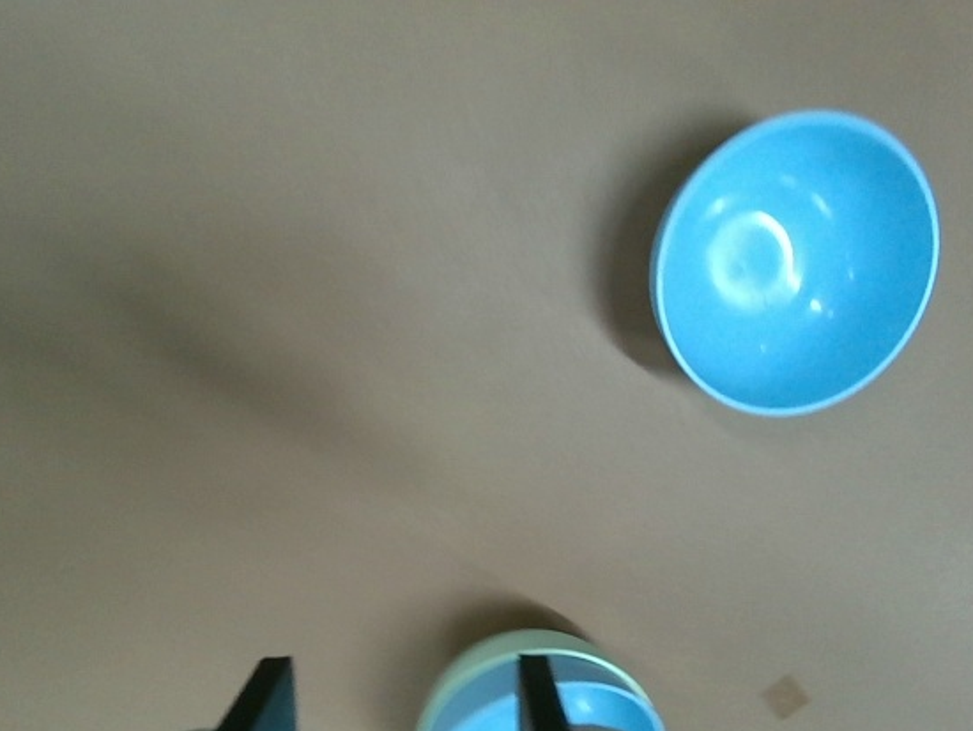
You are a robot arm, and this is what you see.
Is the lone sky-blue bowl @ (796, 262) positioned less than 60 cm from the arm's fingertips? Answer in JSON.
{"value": true}
